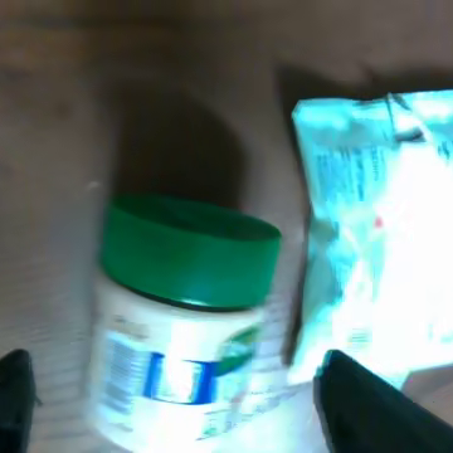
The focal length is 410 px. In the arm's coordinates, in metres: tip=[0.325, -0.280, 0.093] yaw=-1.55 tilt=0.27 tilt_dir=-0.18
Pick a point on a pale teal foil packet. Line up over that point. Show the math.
Pale teal foil packet: pixel (399, 150)
Where the gripper would land: (165, 311)
Offset right in the picture ≈ 0.091 m
Offset up in the picture ≈ 0.052 m
Picture right, in the arm's axes = (cos(yaw), sin(yaw)) = (cos(-1.55), sin(-1.55)) = (0.021, -1.000)
Picture up, in the arm's axes = (-sin(yaw), cos(yaw)) = (1.000, 0.021)
Move = offset right × picture right + offset up × picture up = 0.091 × (0.021, -1.000) + 0.052 × (1.000, 0.021) = (0.054, -0.090) m
New position = tip + move = (0.325, -0.280) + (0.054, -0.090) = (0.379, -0.370) m
Length of the move = √(0.054² + (-0.090)²) = 0.105 m
Lined up before moving (within 0.02 m)? 0.105 ≥ 0.02, so no
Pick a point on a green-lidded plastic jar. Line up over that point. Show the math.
Green-lidded plastic jar: pixel (189, 252)
Where the gripper would land: (165, 311)
Offset right in the picture ≈ 0.007 m
Offset up in the picture ≈ 0.020 m
Picture right, in the arm's axes = (cos(yaw), sin(yaw)) = (cos(-1.55), sin(-1.55)) = (0.021, -1.000)
Picture up, in the arm's axes = (-sin(yaw), cos(yaw)) = (1.000, 0.021)
Move = offset right × picture right + offset up × picture up = 0.007 × (0.021, -1.000) + 0.020 × (1.000, 0.021) = (0.020, -0.007) m
New position = tip + move = (0.325, -0.280) + (0.020, -0.007) = (0.345, -0.287) m
Length of the move = √(0.020² + (-0.007)²) = 0.021 m
Lined up before moving (within 0.02 m)? 0.021 ≥ 0.02, so no
